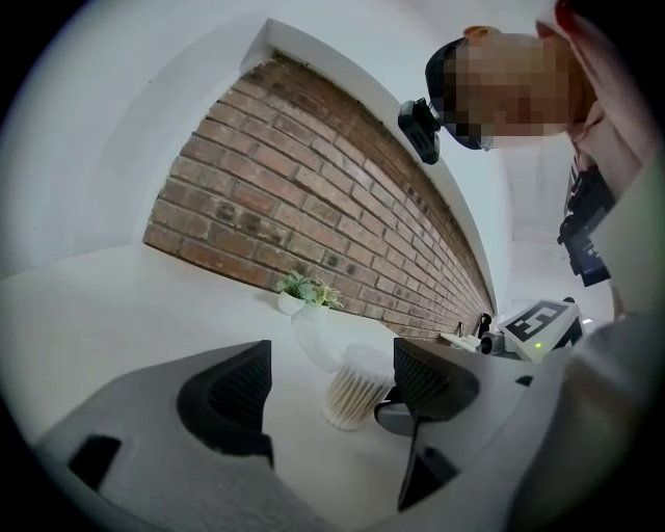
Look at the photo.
[request] Where along the depth axis is the spot at pixel (314, 137), counting from the camera? Measure in centimetres. Just the number.
[reply] 38.3
[request] Where along the depth axis is the spot at pixel (326, 185), counting from the camera? Measure in centimetres. Just the number.
[reply] 43.0
[request] Where along the depth axis is the spot at pixel (274, 140), counting from the camera? Measure in centimetres. Just the number.
[reply] 34.0
[request] Where along the depth axis is the spot at pixel (308, 212), counting from the camera? Measure in centimetres. Just the number.
[reply] 41.9
